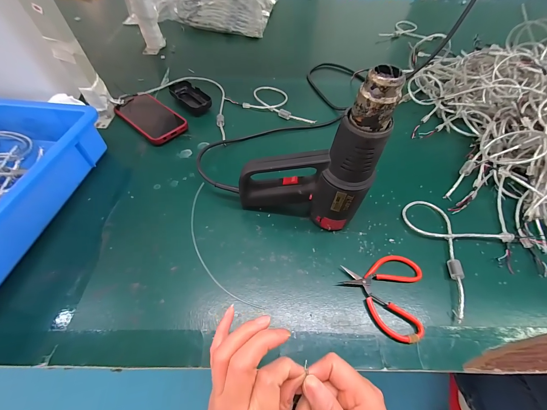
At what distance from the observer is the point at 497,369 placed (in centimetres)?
28.2

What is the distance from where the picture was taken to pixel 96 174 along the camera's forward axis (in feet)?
1.380

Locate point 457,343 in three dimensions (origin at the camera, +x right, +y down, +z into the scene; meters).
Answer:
(0.227, 0.171, 0.296)

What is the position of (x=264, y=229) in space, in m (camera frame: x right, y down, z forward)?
(-0.014, 0.038, 0.378)

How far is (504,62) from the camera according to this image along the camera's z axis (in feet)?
1.714

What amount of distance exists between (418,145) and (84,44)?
37.16 inches

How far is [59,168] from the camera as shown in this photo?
13.90 inches

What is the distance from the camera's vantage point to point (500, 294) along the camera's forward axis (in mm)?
330

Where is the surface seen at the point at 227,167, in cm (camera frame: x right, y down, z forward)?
(-8.8, -7.1, 45.4)

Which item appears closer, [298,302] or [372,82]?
[372,82]

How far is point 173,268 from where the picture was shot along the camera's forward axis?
0.338m

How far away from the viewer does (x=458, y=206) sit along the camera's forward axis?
0.403 m

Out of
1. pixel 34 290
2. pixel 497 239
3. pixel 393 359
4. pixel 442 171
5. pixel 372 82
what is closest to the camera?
pixel 372 82

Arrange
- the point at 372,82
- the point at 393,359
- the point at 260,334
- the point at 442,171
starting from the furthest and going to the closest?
the point at 442,171, the point at 393,359, the point at 372,82, the point at 260,334

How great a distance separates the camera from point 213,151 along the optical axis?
46.2cm

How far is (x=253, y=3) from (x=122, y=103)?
22.24 inches

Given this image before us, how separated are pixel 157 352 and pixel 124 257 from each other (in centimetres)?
14.0

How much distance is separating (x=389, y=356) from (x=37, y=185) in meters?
0.501

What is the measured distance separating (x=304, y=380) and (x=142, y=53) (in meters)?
0.828

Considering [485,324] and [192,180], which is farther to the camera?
[192,180]

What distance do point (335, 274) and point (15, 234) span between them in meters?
0.421

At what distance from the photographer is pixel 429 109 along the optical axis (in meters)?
0.542

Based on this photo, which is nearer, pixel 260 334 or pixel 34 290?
pixel 260 334
